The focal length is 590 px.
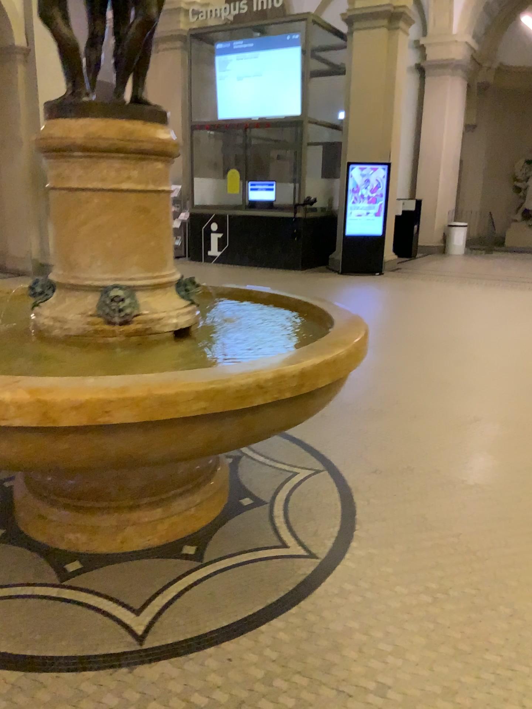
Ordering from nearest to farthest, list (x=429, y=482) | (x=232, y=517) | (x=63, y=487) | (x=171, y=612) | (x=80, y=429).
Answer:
(x=80, y=429) < (x=171, y=612) < (x=63, y=487) < (x=232, y=517) < (x=429, y=482)

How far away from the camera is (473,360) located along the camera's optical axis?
456cm

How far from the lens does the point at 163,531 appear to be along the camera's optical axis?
2148mm

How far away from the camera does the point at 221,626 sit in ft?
5.70

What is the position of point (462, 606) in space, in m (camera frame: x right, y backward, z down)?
(0.63, -1.86, 0.82)

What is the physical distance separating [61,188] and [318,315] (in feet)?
3.78

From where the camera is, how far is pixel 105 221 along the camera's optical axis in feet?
6.75

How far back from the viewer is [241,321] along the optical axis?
2.44 metres

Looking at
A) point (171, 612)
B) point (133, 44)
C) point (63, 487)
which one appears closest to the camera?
point (171, 612)

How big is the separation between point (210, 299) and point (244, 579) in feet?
3.79

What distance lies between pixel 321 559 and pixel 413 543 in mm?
376

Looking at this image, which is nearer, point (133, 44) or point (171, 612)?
point (171, 612)

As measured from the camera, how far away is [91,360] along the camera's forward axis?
6.68ft

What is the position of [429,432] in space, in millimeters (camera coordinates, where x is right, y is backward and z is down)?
(904, -3223, 469)

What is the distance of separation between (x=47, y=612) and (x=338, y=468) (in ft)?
4.74

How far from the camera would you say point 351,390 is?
3852 millimetres

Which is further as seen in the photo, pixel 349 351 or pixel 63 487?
pixel 63 487

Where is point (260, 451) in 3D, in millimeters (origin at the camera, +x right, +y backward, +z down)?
(-22, -2920, 521)

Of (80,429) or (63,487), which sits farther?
(63,487)

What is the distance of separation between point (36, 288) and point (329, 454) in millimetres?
1635

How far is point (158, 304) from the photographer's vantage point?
6.98 ft

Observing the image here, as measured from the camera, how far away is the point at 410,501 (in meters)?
2.49

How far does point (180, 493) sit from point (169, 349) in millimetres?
556
